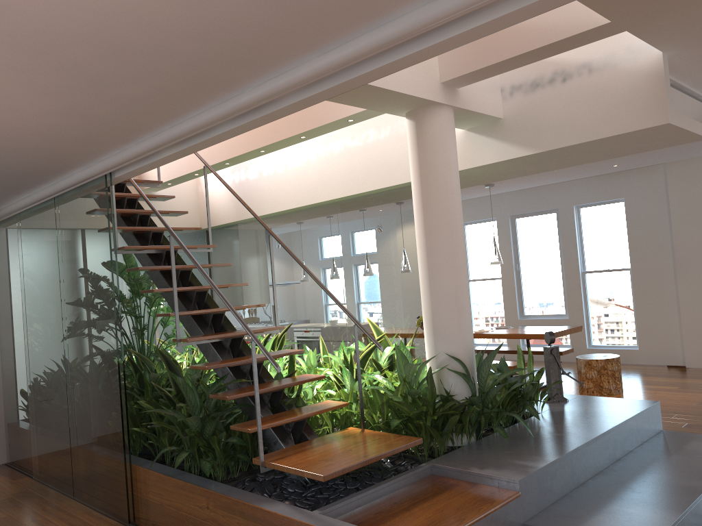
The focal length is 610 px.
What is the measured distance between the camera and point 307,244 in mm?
6336

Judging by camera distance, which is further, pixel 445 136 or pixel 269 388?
pixel 445 136

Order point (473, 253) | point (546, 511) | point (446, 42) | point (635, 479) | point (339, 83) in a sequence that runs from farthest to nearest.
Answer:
1. point (473, 253)
2. point (635, 479)
3. point (546, 511)
4. point (339, 83)
5. point (446, 42)

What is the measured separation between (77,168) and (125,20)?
233 cm

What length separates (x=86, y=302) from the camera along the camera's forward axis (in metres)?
4.26

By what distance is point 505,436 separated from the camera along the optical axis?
3.70m

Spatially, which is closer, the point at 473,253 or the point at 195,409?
the point at 195,409

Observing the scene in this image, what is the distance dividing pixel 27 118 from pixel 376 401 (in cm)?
262

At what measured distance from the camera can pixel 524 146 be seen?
440 cm

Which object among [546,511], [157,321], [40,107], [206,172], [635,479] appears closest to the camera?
[40,107]

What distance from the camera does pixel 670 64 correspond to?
3979 millimetres

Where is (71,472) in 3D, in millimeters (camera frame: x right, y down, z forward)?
(-2098, 1573, 4566)

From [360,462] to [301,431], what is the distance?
68cm

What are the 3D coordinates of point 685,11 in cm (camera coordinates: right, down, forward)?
(172, -130, 313)

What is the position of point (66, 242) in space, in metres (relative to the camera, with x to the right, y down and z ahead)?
(-2.09, -0.15, 4.48)

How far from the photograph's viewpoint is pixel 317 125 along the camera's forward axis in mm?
4824

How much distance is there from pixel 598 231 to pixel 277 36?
25.6ft

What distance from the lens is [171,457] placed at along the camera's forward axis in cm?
424

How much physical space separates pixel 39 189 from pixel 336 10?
3.47 m

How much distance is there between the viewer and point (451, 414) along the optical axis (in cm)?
384

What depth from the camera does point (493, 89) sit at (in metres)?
4.45

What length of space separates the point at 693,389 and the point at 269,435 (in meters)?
5.15
